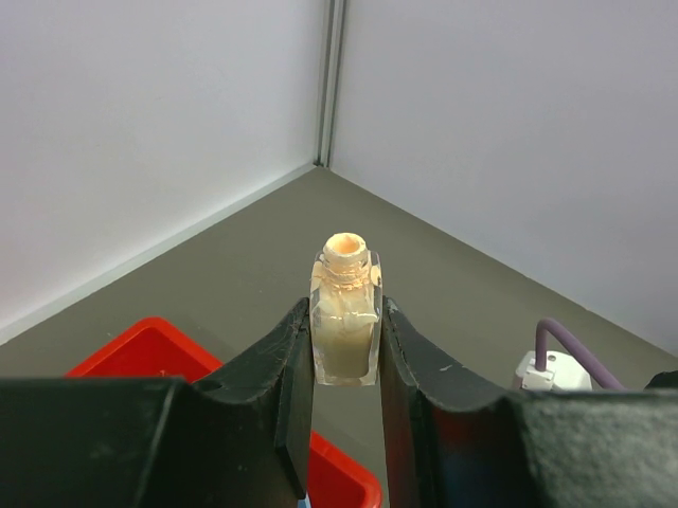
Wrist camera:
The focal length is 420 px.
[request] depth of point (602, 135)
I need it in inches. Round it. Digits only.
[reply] 21
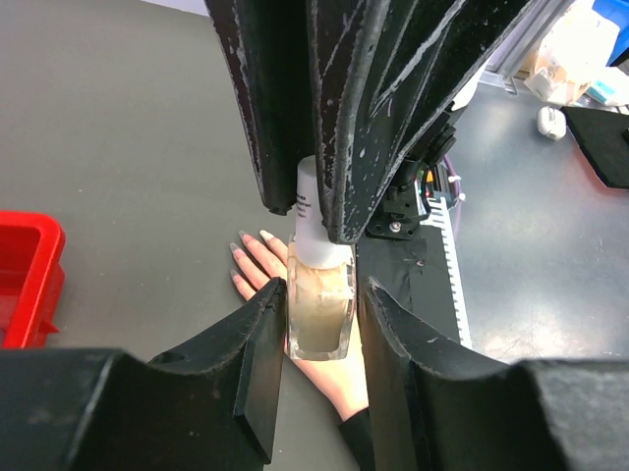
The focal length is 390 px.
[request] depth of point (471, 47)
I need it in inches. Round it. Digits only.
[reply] 4
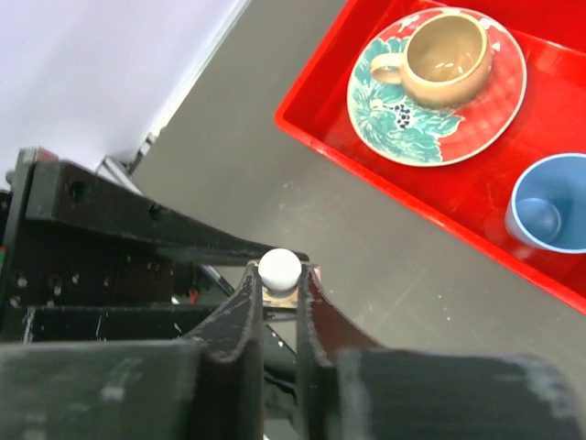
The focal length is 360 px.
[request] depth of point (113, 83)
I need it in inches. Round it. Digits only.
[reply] 25
